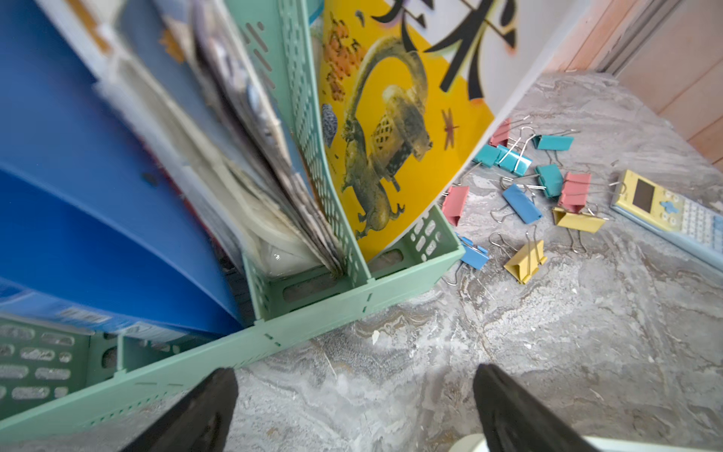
Query: Need the vertical delta between the gripper's pointing axis and the yellow book cover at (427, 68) in tool coordinates.
[A] up: 4.0 in [B] down: 4.0 in
Result: A
Query: Where does the pink clip at (576, 185) sit laterally compared with the fingertips?
[A] right: 11.2 in [B] left: 11.2 in
Result: A
Query: How far ahead of the fingertips, along the gripper's axis, is the yellow book cover?
[A] 2.7 in [B] 4.8 in [C] 1.5 in
Result: B
Query: In which direction and by how much should the end effector translate sideways to align with the yellow book cover?
[A] left: 1.8 in [B] right: 1.8 in
Result: B
Query: Along the tool's pointing axis, how far past the tip is the pink clip at (576, 185)?
[A] 17.4 in [B] 30.5 in [C] 5.7 in [D] 9.9 in
Result: D
